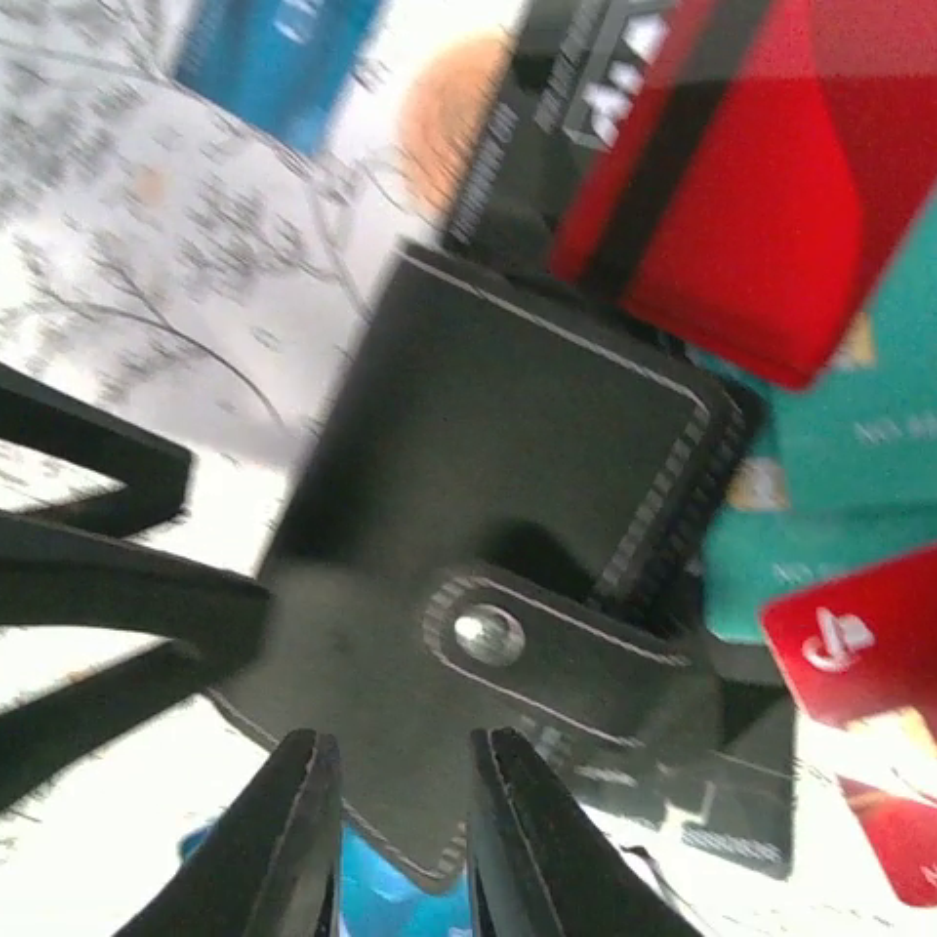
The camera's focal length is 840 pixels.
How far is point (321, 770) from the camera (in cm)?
8.8
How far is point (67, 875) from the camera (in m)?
0.235
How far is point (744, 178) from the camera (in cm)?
14.3
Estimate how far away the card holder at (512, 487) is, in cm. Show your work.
Actual size ~ 10.6 cm
Edge pixels: (394, 861), (629, 338)
Size in pixels = sqrt((629 - 394)**2 + (861 - 338)**2) = 573 px
Depth = focal length * actual size / size in pixels = 840 * 10.6 / 573 = 15.5 cm
